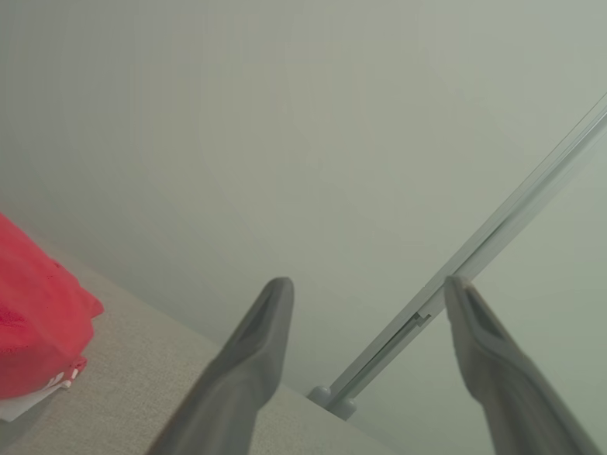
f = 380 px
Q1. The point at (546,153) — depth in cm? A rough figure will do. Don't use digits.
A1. Sixty-four centimetres.

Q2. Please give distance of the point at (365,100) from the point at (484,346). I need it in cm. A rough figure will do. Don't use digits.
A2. Sixty centimetres.

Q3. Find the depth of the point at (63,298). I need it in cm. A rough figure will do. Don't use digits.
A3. Twenty-eight centimetres.

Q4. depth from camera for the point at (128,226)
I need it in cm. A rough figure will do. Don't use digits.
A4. Sixty-nine centimetres.

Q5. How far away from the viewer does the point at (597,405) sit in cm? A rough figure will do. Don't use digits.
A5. Eighty-one centimetres.

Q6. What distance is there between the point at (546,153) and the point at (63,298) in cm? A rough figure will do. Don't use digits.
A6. Seventy-two centimetres.

